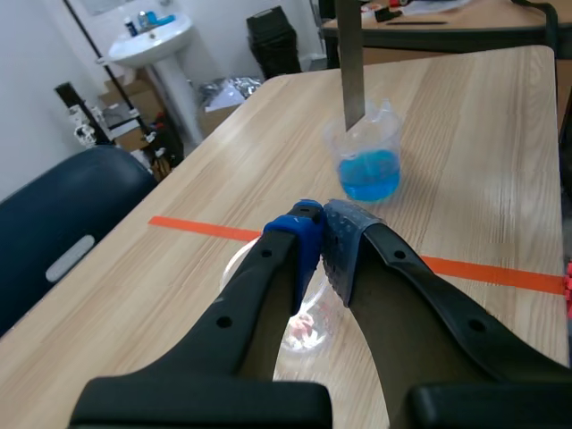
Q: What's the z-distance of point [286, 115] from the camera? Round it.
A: 71 centimeters
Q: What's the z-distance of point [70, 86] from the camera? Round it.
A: 162 centimeters
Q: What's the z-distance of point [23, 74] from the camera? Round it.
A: 188 centimeters
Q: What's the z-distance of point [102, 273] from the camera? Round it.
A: 49 centimeters
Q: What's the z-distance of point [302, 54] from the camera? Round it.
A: 257 centimeters
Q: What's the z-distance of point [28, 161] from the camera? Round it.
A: 185 centimeters
